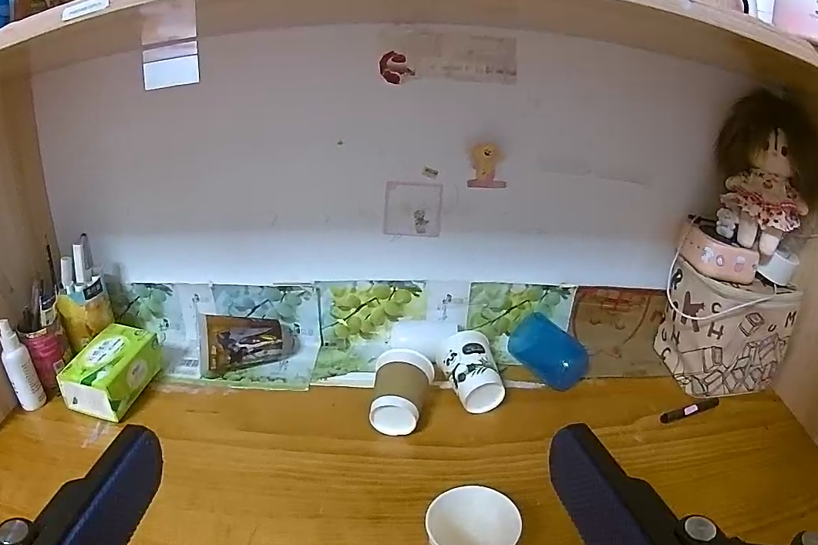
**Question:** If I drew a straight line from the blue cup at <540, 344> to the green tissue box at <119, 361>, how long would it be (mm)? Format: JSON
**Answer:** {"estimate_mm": 539}

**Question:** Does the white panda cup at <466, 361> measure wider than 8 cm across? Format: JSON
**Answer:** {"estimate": false}

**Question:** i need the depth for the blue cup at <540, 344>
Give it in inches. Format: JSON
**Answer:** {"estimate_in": 23}

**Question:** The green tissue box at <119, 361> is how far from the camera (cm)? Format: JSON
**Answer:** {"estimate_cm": 54}

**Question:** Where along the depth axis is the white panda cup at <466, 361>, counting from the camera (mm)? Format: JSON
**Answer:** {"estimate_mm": 541}

